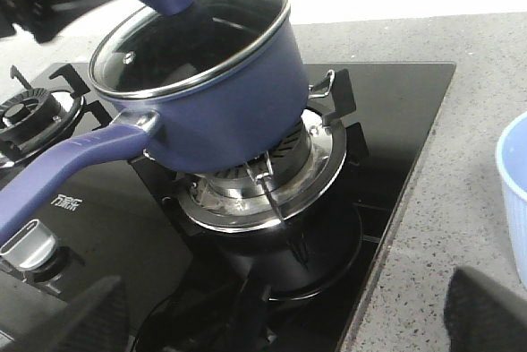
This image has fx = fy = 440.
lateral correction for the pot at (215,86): left: 5 centimeters
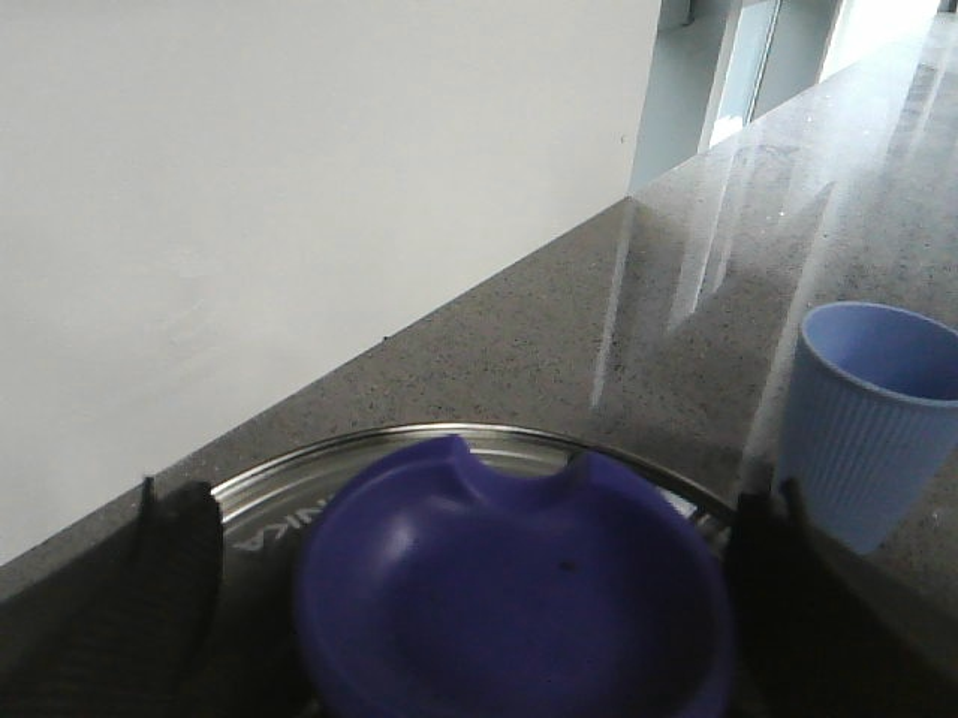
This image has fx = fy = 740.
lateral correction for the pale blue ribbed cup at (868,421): right: 17 centimeters
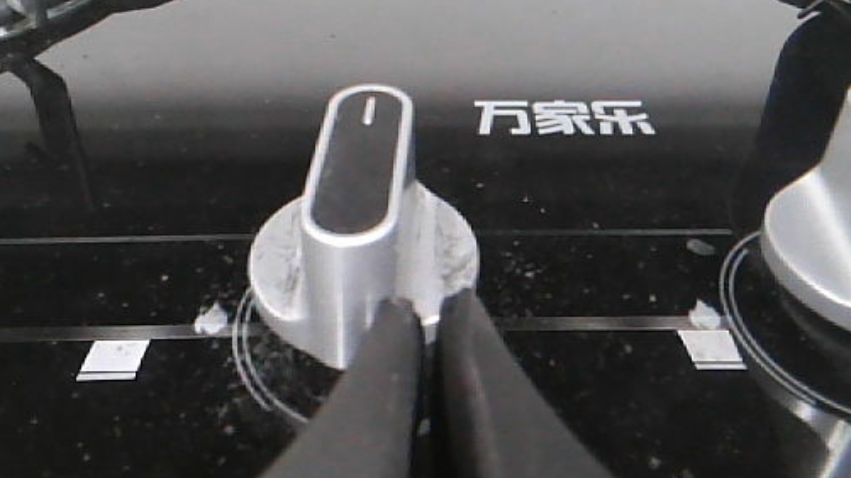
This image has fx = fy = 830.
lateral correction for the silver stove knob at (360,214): left: 1 centimeter
